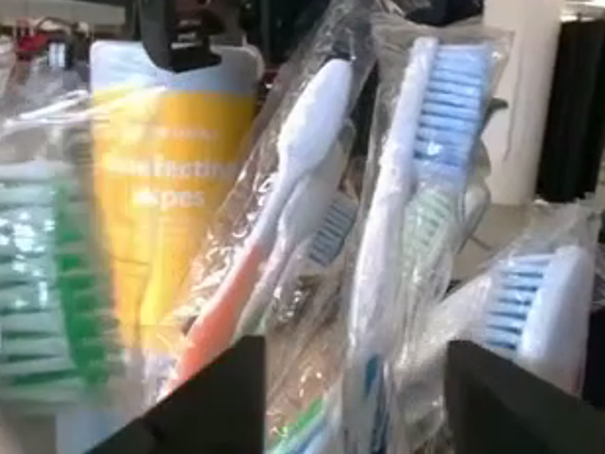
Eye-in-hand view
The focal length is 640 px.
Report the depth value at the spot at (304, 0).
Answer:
28.2 cm.
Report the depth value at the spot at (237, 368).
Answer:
9.2 cm.
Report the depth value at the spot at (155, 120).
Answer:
38.9 cm.
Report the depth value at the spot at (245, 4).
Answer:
28.3 cm.
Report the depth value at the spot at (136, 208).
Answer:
40.3 cm.
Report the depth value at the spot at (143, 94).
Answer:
38.6 cm.
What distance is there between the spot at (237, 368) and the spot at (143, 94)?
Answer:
32.3 cm.
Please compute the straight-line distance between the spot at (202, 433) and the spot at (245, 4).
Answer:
24.4 cm.
